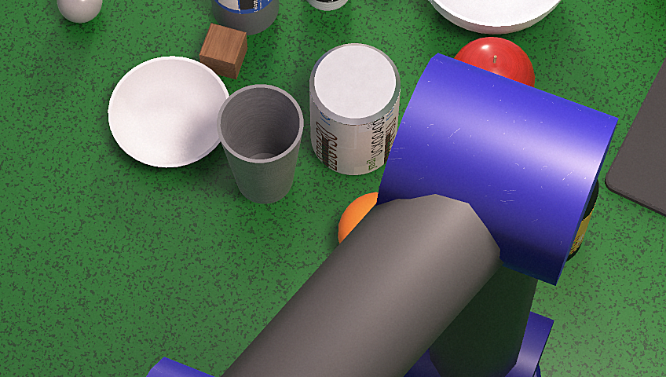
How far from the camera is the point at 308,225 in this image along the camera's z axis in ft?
5.110

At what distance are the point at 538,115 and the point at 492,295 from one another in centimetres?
18.7

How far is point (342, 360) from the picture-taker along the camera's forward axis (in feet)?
2.951

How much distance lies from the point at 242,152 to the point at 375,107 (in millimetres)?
142

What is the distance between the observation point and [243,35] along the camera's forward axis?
1592 millimetres

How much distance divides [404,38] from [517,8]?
105 mm

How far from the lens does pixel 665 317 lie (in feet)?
5.003

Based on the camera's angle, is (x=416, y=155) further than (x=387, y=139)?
No

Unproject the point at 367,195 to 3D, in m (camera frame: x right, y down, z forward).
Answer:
(0.028, 0.006, 1.512)

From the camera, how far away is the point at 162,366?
0.919m

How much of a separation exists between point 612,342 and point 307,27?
1.271ft

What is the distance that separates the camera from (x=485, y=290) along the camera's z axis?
1057 mm

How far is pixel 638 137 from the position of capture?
1581 millimetres

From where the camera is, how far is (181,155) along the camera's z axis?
1.573m

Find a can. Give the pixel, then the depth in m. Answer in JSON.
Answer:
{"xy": [353, 108], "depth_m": 1.478}

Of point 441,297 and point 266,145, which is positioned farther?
point 266,145

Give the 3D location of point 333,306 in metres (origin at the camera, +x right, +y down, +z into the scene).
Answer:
(0.000, 0.058, 0.904)

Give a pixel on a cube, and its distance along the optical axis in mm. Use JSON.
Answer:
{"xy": [224, 50], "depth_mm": 1586}
